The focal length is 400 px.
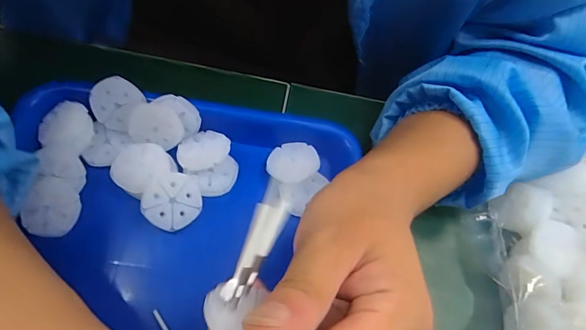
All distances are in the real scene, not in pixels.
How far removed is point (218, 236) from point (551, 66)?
26.6 centimetres

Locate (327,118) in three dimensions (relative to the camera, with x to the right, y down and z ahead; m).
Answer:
(0.028, -0.039, 0.336)

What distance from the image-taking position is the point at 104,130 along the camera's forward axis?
0.30m

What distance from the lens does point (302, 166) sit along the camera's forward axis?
0.29m

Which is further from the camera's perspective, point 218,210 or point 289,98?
point 289,98

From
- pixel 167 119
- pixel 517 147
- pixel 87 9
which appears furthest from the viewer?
pixel 87 9

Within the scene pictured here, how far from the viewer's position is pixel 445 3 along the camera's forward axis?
0.946 ft

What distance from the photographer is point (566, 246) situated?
0.919 feet

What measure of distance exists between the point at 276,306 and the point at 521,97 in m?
0.21

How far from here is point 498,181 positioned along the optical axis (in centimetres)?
25.5

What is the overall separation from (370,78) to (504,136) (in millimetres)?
149

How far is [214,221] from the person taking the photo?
0.29m

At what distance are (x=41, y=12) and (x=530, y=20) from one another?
36.5 cm

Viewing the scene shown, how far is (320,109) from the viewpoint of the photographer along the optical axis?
1.113 ft

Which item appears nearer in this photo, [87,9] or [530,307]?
[530,307]

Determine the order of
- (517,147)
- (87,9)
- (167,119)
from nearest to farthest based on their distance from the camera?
(517,147) < (167,119) < (87,9)

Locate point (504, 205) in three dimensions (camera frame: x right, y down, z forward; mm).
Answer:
(160, 30, 303)

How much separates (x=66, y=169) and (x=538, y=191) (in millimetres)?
330

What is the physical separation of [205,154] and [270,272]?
94 mm

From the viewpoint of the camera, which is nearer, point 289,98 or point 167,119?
point 167,119

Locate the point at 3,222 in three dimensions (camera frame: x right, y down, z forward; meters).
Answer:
(-0.132, 0.026, 0.183)

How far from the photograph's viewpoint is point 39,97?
285 mm

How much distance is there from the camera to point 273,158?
0.993ft
